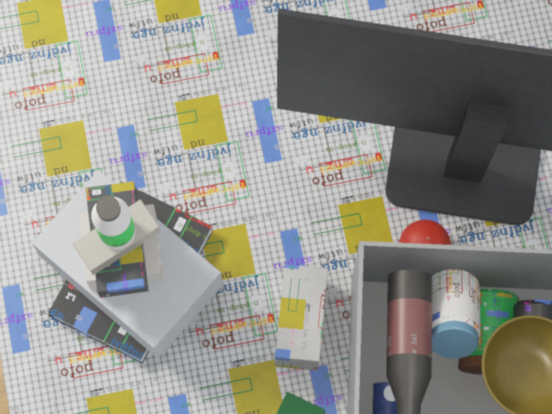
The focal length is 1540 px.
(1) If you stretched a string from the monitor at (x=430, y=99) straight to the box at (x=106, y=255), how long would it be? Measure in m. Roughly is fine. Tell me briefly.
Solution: Best guess: 0.5 meters.
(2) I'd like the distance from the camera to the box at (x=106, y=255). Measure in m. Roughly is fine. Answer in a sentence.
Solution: The box at (x=106, y=255) sits about 2.0 meters away.
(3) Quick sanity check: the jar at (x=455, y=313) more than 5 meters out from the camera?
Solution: no
